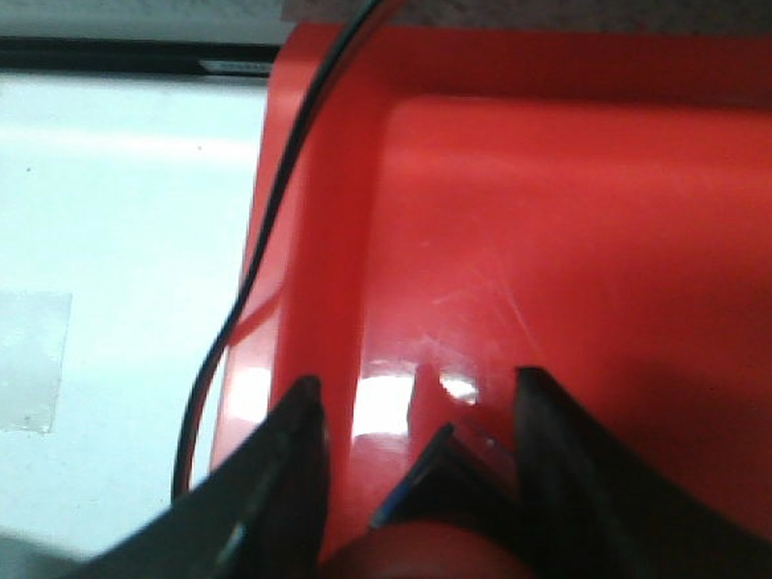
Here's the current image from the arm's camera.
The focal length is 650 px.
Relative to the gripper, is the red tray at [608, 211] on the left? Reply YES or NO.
NO.

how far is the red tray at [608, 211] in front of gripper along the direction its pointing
6.9 cm.

